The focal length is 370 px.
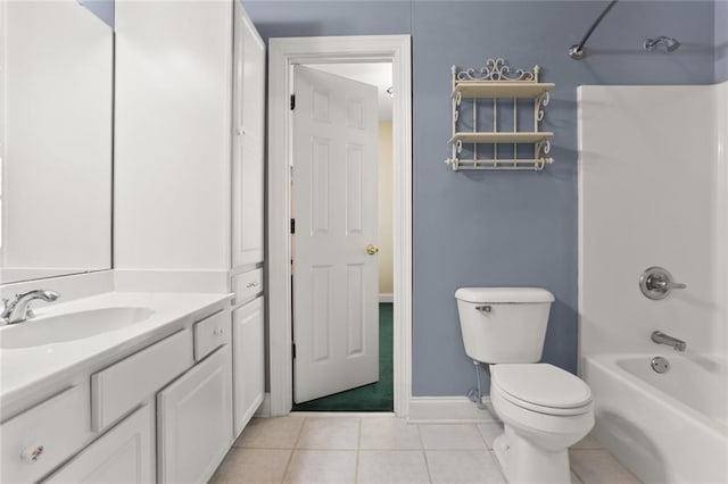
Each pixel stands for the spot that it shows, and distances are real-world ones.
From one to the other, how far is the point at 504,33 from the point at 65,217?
224 cm

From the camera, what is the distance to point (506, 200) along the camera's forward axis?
2.01m

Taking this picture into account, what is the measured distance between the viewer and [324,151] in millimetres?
2314

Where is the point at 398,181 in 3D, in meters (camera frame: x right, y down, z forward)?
(0.19, -0.33, 2.01)

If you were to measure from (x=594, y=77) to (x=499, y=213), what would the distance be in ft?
2.93

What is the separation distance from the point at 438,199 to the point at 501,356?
2.82ft

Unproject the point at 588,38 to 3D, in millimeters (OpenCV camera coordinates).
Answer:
(1220, -1109, 2008)

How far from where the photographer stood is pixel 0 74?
3.76ft

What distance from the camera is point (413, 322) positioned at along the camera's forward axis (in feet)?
6.68

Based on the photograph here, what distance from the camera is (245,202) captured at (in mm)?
1746

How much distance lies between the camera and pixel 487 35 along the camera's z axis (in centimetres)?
200

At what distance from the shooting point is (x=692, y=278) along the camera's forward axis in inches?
78.0

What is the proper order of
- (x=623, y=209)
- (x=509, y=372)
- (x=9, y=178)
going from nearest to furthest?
1. (x=9, y=178)
2. (x=509, y=372)
3. (x=623, y=209)

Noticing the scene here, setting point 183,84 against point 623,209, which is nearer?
point 183,84

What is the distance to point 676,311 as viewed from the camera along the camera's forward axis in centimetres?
198

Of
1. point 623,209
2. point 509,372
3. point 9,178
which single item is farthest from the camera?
point 623,209

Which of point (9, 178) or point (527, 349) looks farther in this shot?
point (527, 349)

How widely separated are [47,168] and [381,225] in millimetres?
3985

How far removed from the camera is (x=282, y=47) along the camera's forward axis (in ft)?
6.65

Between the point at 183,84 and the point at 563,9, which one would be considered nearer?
the point at 183,84

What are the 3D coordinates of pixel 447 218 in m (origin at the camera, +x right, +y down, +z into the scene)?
(0.46, -0.13, 2.02)

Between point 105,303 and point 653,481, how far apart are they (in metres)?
2.23

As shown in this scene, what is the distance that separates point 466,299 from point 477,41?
4.56 feet
